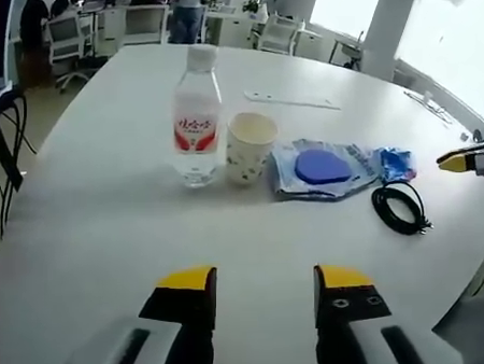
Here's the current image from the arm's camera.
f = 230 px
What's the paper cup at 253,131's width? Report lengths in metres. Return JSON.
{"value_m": 0.052}
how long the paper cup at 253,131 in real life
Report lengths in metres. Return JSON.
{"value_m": 0.100}
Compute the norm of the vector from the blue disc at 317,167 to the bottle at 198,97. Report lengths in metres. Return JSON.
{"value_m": 0.224}
